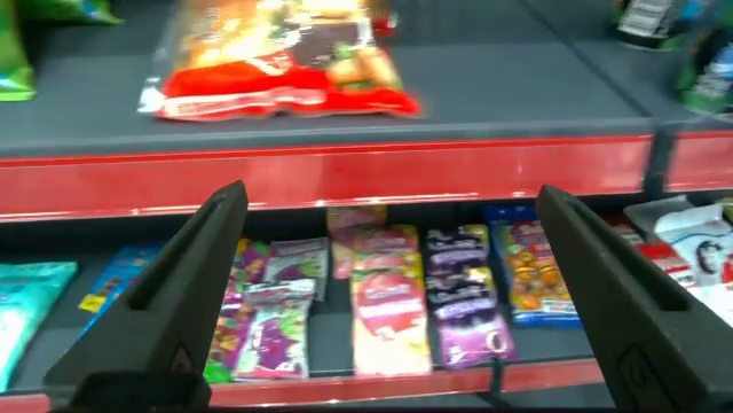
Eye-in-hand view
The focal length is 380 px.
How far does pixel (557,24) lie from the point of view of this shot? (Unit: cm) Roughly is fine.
Roughly 38 cm.
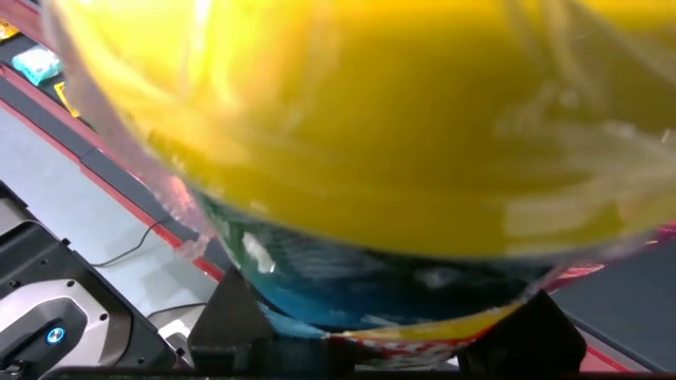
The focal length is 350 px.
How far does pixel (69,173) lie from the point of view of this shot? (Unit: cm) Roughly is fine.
Roughly 132 cm.
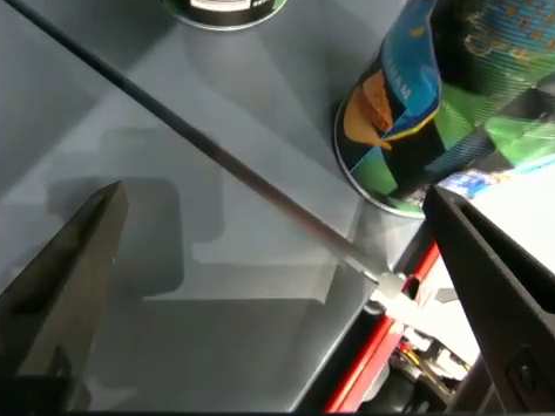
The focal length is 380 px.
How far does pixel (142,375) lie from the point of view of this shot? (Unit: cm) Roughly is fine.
Roughly 13 cm.
